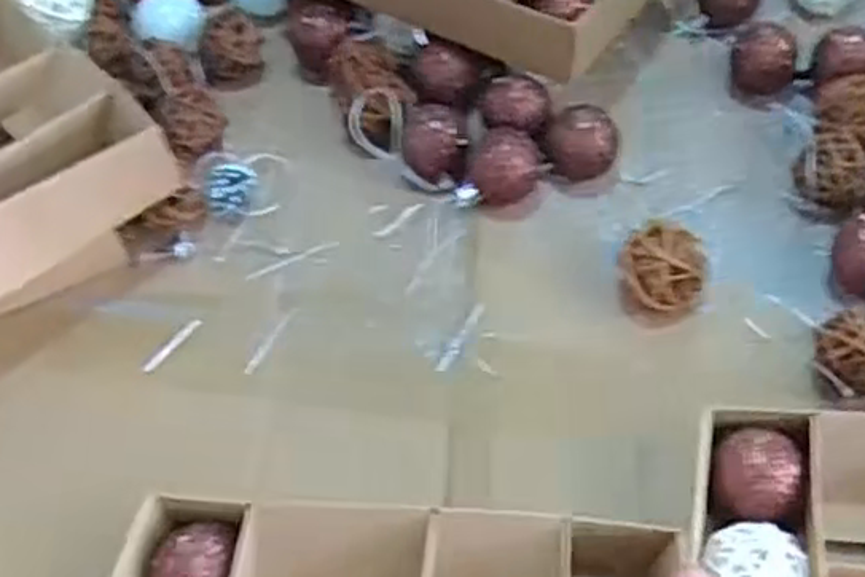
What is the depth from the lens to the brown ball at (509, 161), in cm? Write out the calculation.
Edge pixels: (503, 126), (503, 206)
True span parallel to the image plane ≈ 4.0 cm
Span in the image = 206 - 126 = 80 px
Focal length ≈ 1030 px
Depth = focal length * true span / span in the image = 1030 * 4.0 / 80 = 51.5 cm
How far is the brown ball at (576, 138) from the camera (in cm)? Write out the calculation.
Edge pixels: (580, 104), (580, 182)
True span parallel to the image plane ≈ 4.0 cm
Span in the image = 182 - 104 = 78 px
Depth = focal length * true span / span in the image = 1030 * 4.0 / 78 = 52.8 cm
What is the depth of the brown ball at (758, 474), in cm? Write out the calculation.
Edge pixels: (758, 427), (758, 521)
True span parallel to the image plane ≈ 3.7 cm
Span in the image = 521 - 427 = 94 px
Depth = focal length * true span / span in the image = 1030 * 3.7 / 94 = 40.5 cm
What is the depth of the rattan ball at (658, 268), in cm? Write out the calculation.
Edge pixels: (663, 220), (663, 317)
True span parallel to the image plane ≈ 4.5 cm
Span in the image = 317 - 220 = 97 px
Depth = focal length * true span / span in the image = 1030 * 4.5 / 97 = 47.8 cm
